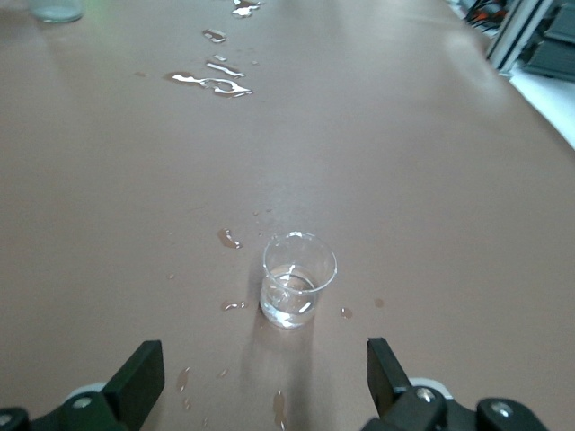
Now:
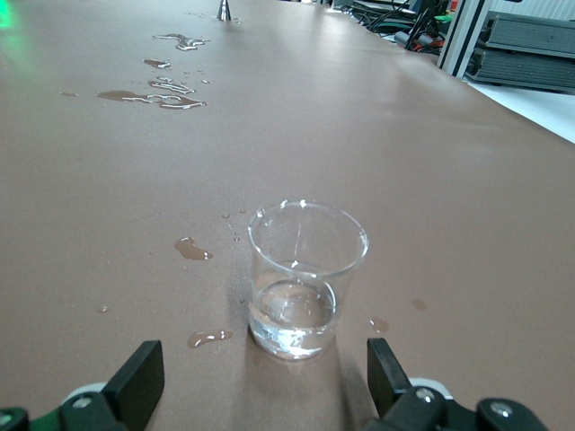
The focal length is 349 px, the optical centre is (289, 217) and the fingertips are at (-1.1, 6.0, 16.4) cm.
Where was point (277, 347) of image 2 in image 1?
[274, 319]
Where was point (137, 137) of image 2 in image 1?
[193, 128]
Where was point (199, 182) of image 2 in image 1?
[239, 179]
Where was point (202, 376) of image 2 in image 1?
[227, 329]
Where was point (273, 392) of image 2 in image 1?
[268, 346]
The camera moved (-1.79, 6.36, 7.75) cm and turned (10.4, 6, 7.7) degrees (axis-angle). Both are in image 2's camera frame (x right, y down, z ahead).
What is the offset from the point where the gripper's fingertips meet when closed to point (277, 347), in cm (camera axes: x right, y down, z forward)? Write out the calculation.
Same point in image 1: (274, 319)
Lens distortion: small
With the camera's turn undone = (274, 319) rotated by (-10.4, -6, -7.7) degrees = (254, 397)
Parallax in y = 397 - 347 = 50 px
Pixels from centre = 397 - 217 = 180 px
Depth = (focal length × move down - pixels from centre × move ahead) / parallax = (349 × 6.36 - 180 × 7.75) / 50 = (2219.64 - 1395) / 50 = 824.64 / 50 = 16.5 cm
Right of the camera = (x - centre x) × depth / focal length = (277 - 289) × 16.5 / 349 = -0.6 cm
Down from the camera = (y - centre y) × depth / focal length = (347 - 217) × 16.5 / 349 = 6.1 cm
Offset = (right, down, depth) - fingertips = (-0.6, 6.1, 16.5) - (-1.1, 6.0, 16.4) = (0.5, 0.1, 0.1) cm
Between the fingers? yes
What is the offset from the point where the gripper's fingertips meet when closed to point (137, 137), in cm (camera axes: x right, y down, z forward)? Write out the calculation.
Same point in image 1: (193, 128)
Lens distortion: small
With the camera's turn undone = (193, 128) rotated by (-10.4, -6, -7.7) degrees = (148, 207)
Parallax in y = 207 - 137 = 70 px
Pixels from centre = 207 - 217 = -10 px
Depth = (focal length × move down - pixels from centre × move ahead) / parallax = (349 × 6.36 - (-10) × 7.75) / 70 = (2219.64 - (-77.5)) / 70 = 2297.14 / 70 = 32.8 cm
Right of the camera ≈ -14.5 cm
Down from the camera ≈ -7.5 cm
Offset = (right, down, depth) - fingertips = (-14.5, -7.5, 32.8) - (-1.1, 6.0, 16.4) = (-13.4, -13.5, 16.4) cm
Between the fingers? no
